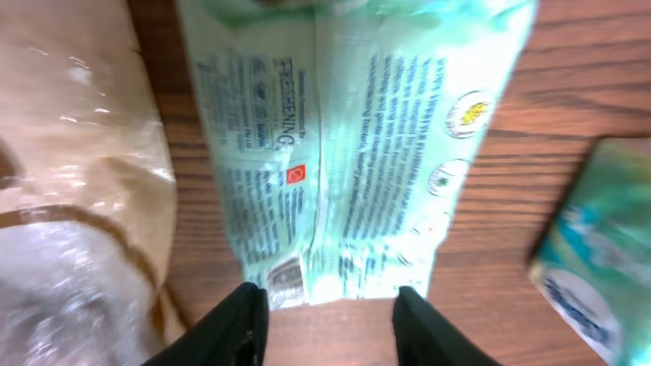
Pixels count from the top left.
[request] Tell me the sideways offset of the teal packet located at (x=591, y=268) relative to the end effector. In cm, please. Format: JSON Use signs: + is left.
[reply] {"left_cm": -10.0}
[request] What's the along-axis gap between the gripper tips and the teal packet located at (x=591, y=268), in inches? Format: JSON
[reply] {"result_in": 1.0}
